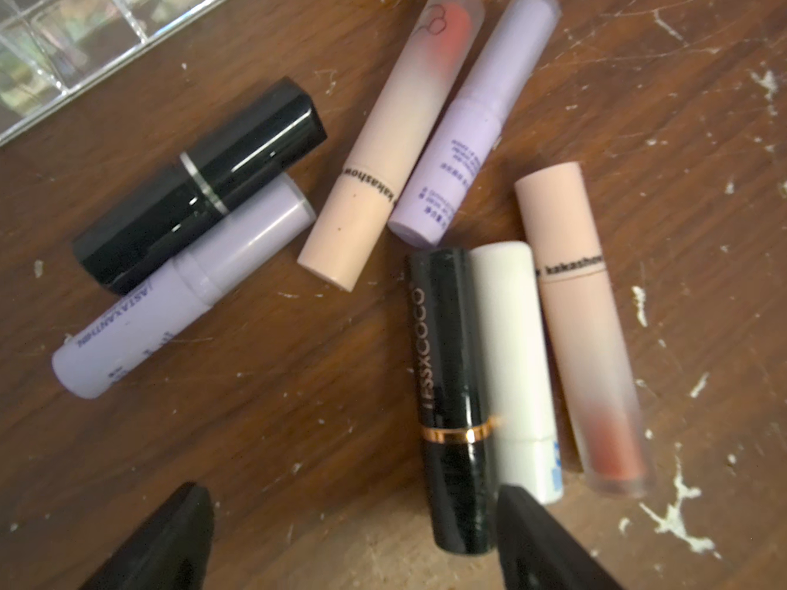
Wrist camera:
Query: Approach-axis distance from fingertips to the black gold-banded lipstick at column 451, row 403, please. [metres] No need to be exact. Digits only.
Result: 0.02
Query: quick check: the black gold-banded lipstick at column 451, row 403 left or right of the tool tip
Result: right
